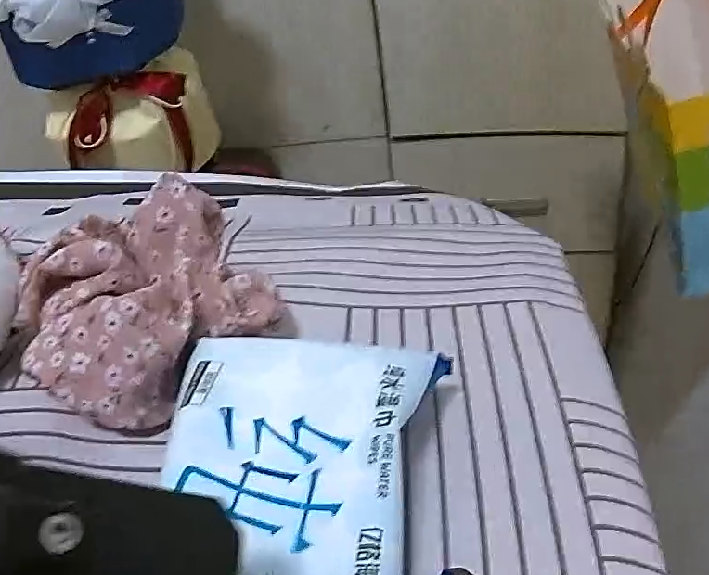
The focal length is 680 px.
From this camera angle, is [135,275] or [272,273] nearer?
[135,275]

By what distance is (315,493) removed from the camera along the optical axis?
0.492ft

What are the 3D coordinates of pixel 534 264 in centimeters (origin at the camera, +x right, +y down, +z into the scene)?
(7.7, -1.2, 29.2)

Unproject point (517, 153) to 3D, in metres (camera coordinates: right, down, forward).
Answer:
(0.231, -0.193, 0.950)

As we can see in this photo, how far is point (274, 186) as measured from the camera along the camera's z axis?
43.0cm

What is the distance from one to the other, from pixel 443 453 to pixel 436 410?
2.0cm

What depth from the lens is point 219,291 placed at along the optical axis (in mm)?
217

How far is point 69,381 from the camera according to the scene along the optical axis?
0.190m

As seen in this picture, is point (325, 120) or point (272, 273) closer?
point (272, 273)

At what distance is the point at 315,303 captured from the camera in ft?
0.867

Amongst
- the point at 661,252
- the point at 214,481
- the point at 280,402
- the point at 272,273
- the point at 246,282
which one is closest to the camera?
the point at 214,481

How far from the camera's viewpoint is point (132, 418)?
0.193m

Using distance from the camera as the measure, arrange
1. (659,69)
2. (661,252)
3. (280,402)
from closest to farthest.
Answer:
(280,402) → (659,69) → (661,252)

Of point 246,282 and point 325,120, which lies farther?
point 325,120

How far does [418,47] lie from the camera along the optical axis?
876mm

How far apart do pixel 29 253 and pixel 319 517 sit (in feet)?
0.820

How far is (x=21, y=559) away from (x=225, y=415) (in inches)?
4.14

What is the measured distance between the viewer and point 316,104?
0.911m

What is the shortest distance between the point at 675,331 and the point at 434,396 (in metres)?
0.725

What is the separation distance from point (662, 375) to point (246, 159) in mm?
609

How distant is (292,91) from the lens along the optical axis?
90.2cm

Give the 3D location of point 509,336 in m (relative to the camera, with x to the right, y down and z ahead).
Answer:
(0.056, 0.016, 0.245)

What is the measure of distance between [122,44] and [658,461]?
2.669 feet
